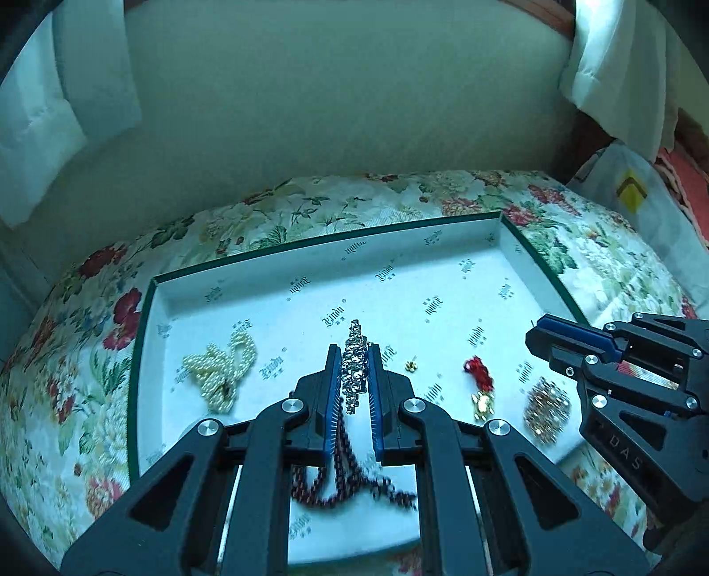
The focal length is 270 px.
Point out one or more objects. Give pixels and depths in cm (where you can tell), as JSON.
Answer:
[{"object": "floral cloth", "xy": [310, 208], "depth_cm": 30.0}, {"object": "pearl strand", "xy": [222, 372]}, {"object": "tiny gold stud", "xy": [411, 366], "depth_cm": 17.8}, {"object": "red-and-gold earring", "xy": [480, 377], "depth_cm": 16.3}, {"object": "plastic bag", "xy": [638, 200]}, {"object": "white printed tray", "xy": [328, 243], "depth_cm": 21.6}]

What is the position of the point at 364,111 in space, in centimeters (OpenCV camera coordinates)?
(1.6, -26.8, 35.8)

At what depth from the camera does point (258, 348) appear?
18.8 centimetres

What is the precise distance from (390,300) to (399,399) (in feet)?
0.458

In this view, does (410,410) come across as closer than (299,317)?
Yes

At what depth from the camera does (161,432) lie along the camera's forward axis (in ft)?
0.456

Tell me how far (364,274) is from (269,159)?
266 millimetres

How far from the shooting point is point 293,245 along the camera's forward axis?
20.9cm

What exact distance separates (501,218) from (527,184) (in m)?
0.261

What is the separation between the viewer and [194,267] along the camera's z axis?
19.7 centimetres

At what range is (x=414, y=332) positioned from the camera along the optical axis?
7.72 inches

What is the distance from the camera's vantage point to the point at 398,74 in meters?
0.321

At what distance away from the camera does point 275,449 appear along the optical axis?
2.17 inches

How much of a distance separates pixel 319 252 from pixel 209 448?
0.181m

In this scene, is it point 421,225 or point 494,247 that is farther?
point 494,247

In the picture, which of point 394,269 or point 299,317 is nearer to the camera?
point 299,317

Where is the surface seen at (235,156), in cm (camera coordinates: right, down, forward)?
(-17.5, -19.3, 34.5)

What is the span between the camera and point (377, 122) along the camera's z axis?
378 mm
